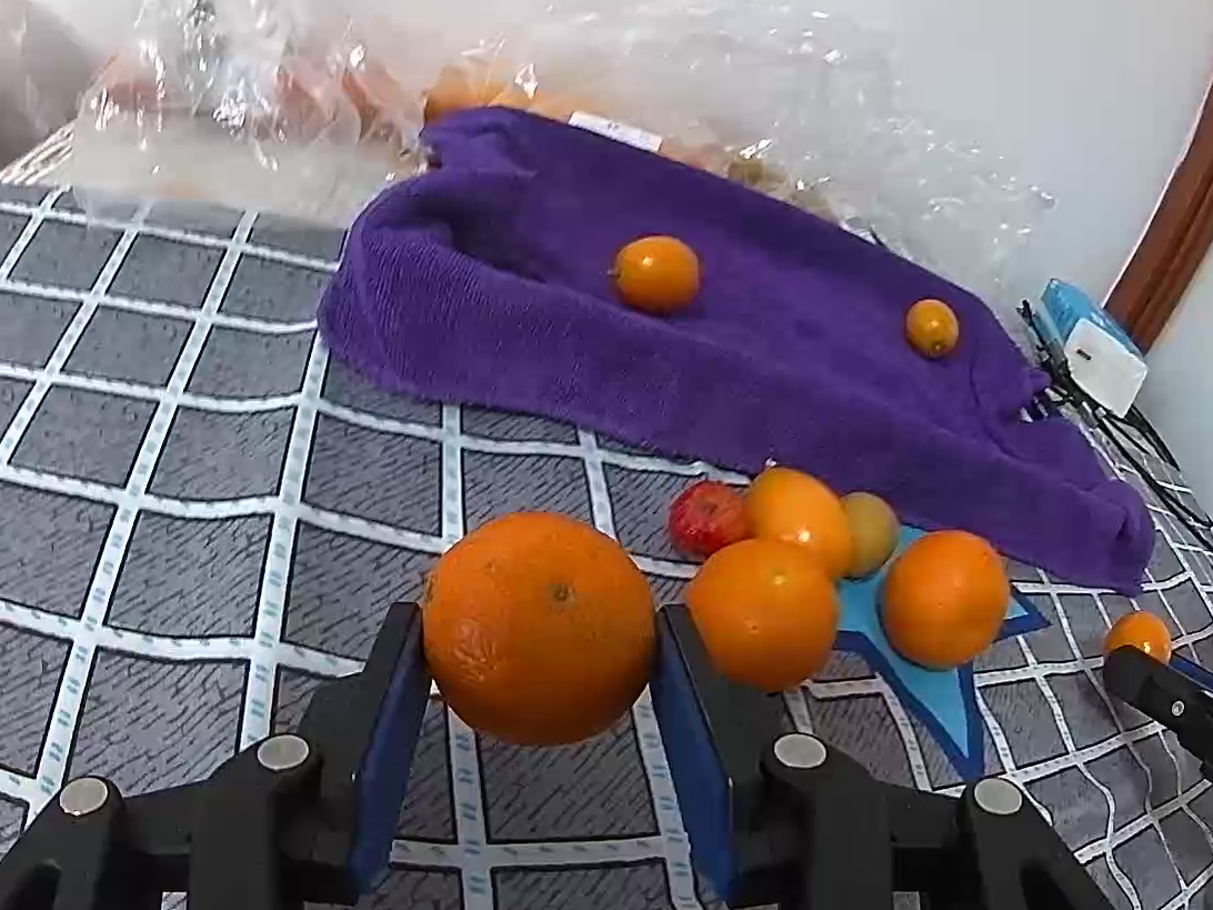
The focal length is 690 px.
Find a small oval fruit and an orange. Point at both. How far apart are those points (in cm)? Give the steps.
Small oval fruit: at (658, 270), depth ≈ 26.0 cm
Orange: at (534, 611), depth ≈ 10.1 cm
Difference across the image ≈ 10.5 cm
Depth difference = 26.0 − 10.1 = 15.9 cm
Distance = √(difference across the image² + depth difference²) = √(10.5² + 15.9²) = 19.1 cm
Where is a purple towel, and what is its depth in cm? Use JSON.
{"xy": [472, 290], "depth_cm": 19.1}
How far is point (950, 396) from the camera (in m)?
0.321
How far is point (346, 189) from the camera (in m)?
0.276
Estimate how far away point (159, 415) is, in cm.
16.8
